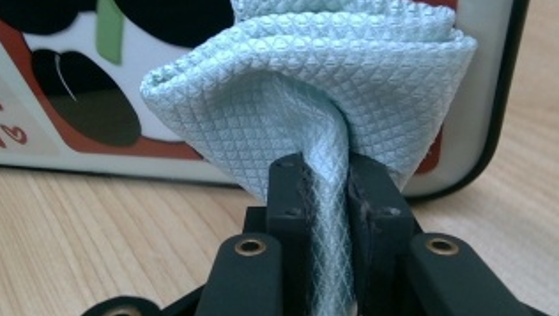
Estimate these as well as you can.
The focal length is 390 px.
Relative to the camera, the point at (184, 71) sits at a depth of 3.5 inches.
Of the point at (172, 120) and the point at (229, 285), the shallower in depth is the point at (229, 285).
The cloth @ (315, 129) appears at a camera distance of 3.7 inches.
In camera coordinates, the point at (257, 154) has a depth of 4.0 inches.
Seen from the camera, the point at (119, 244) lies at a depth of 6.2 inches.
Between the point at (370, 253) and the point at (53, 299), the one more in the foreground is the point at (370, 253).
